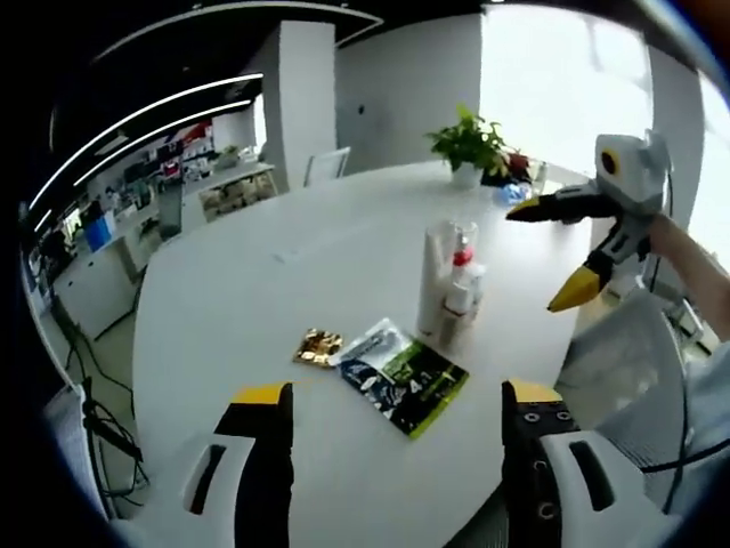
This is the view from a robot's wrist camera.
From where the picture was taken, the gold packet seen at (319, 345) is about 0.339 metres away.
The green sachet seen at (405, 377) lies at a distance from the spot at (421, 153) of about 2.689 metres.
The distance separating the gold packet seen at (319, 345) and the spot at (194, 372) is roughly 0.229 metres.
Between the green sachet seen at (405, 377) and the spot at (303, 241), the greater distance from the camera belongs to the spot at (303, 241).
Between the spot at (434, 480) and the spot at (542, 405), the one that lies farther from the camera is the spot at (434, 480).
